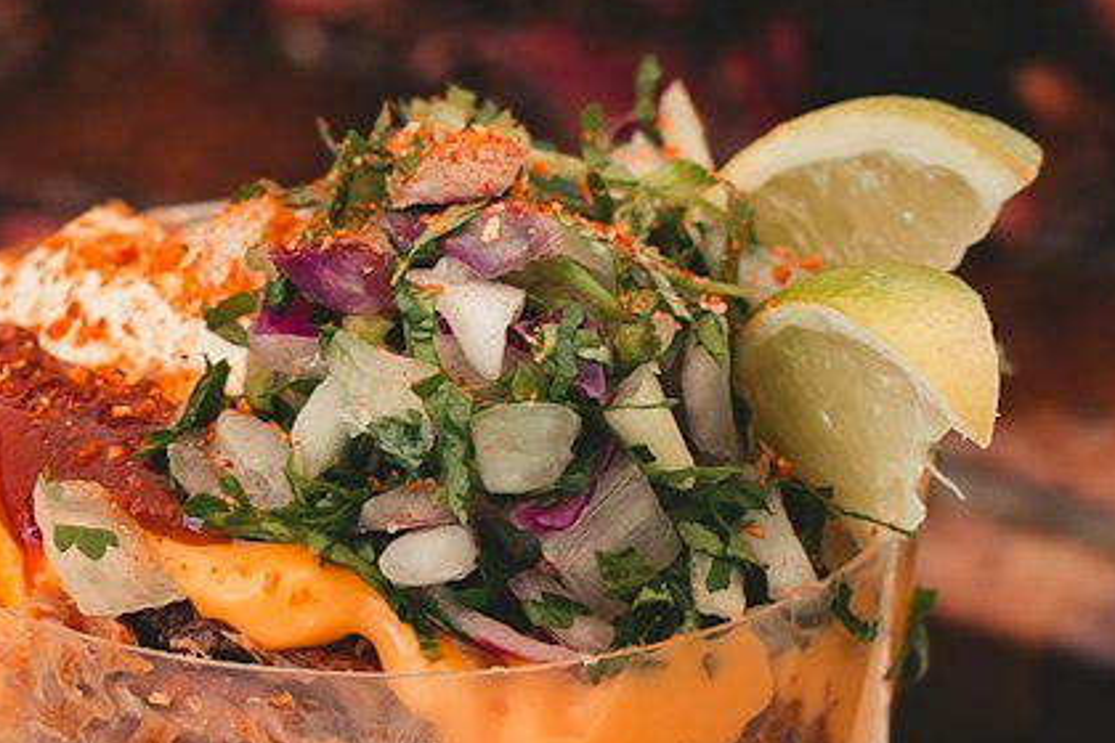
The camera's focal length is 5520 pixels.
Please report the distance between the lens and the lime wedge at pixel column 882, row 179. 19.3 in
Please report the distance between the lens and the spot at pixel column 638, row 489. 18.4 in
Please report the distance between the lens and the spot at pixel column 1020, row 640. 27.0 in
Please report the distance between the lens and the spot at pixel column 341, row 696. 18.3 in
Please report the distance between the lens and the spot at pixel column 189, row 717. 18.5 in
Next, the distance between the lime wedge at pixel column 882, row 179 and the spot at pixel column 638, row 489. 1.8 in
